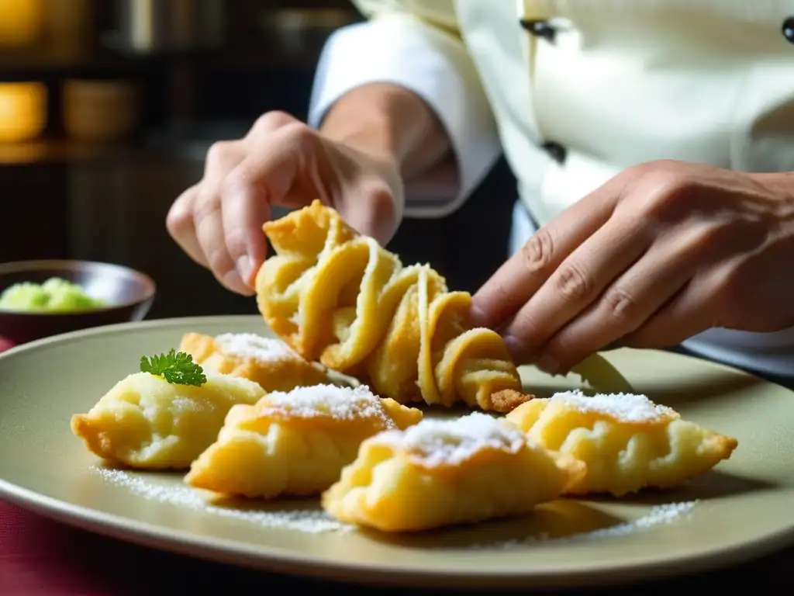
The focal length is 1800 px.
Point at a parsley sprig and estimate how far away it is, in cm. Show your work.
Location: (174, 368)
Edges: (140, 360), (205, 375)
Apparent span = √((205 − 140)² + (375 − 360)²) = 67 px
Physical span ≈ 2.5 cm
Depth = focal length × physical span / apparent span = 1800 × 2.5 / 67 = 67.2 cm
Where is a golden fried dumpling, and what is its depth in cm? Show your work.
Location: (377, 316)
Edges: (265, 232), (516, 403)
Apparent span = √((516 − 265)² + (403 − 232)²) = 304 px
Physical span ≈ 12.7 cm
Depth = focal length × physical span / apparent span = 1800 × 12.7 / 304 = 75.2 cm
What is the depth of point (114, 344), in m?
0.80
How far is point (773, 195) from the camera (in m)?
0.78
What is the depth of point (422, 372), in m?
0.73
